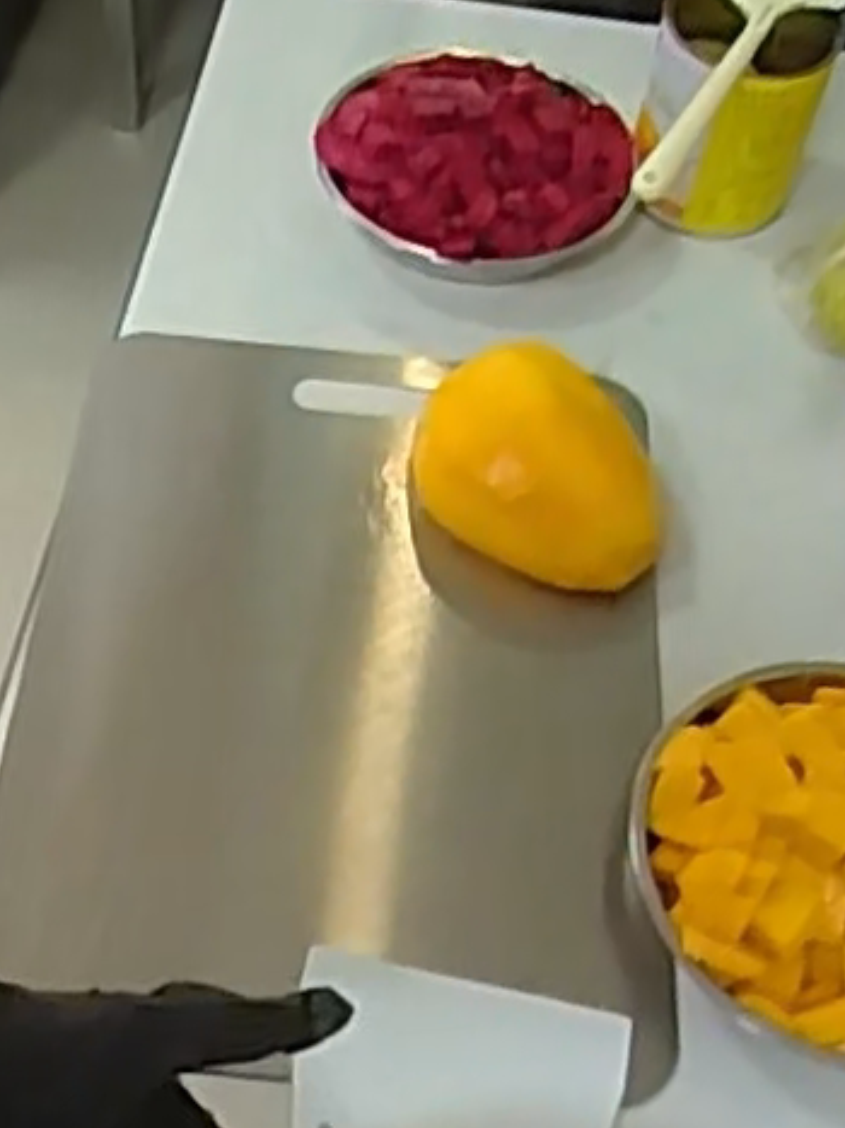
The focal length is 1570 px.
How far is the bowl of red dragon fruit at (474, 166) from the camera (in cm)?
91.2
